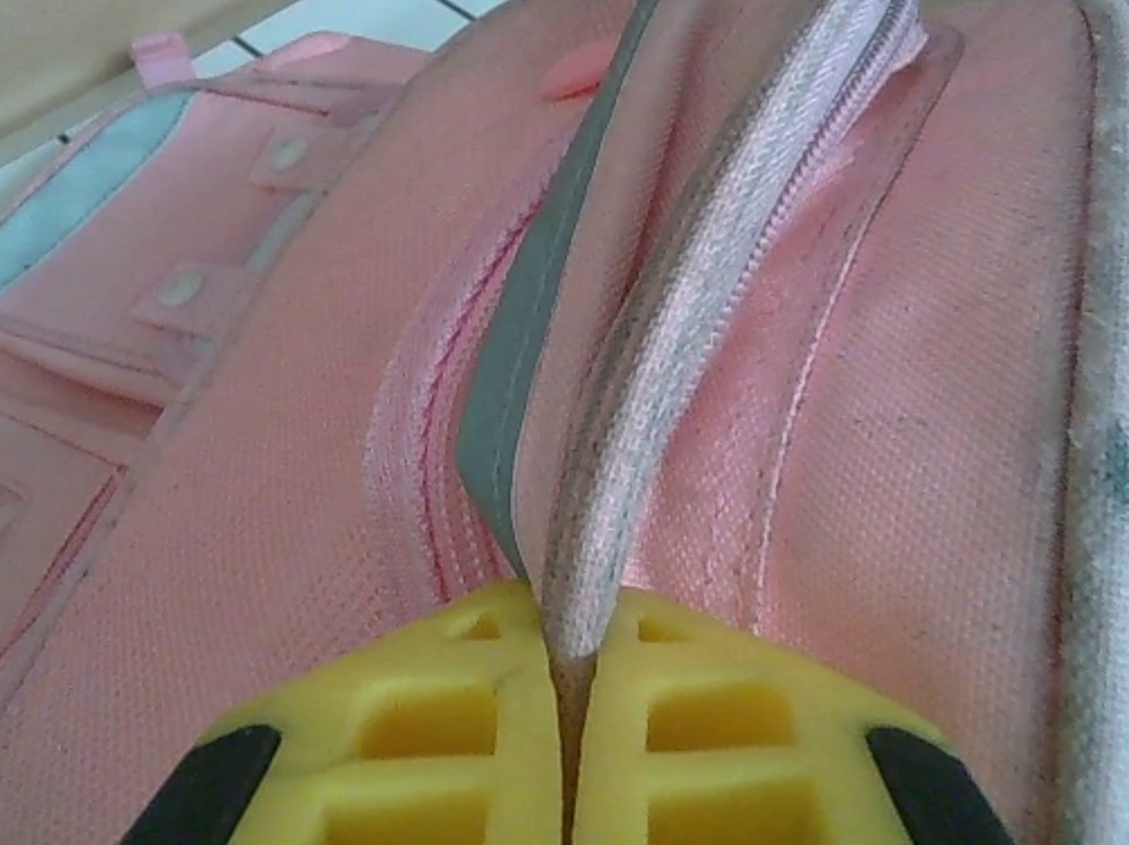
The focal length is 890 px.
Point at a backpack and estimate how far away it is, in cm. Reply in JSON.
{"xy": [819, 374], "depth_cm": 11.2}
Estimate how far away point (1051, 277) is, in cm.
10.6
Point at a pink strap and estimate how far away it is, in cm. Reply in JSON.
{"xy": [160, 57], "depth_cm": 43.0}
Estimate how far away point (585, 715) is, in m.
0.068
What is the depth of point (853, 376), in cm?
11.1
